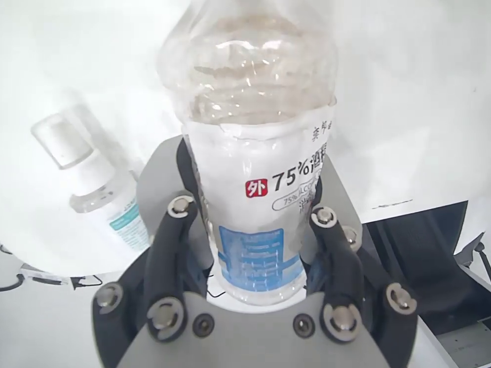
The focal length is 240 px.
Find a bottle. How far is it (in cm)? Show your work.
Pixel: (103, 192)
Edges: (70, 206), (111, 164)
Apparent span = √((111 − 70)² + (206 − 164)²) = 59 px
Real span ≈ 3.5 cm
Distance = focal length × real span / apparent span = 240 × 3.5 / 59 = 14.2 cm
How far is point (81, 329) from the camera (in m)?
1.35
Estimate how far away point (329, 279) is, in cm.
7.1
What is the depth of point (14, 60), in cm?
12.5
